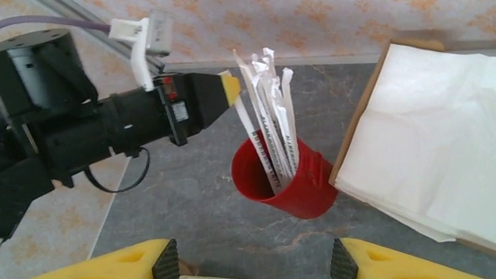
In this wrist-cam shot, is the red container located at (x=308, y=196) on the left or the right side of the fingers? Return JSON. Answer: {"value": "right"}
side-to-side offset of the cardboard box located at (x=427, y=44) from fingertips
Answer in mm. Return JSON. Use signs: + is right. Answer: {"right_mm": 215}
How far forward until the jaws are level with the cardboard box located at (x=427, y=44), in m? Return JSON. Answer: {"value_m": 0.36}
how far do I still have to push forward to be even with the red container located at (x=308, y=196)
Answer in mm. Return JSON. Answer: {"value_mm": 274}
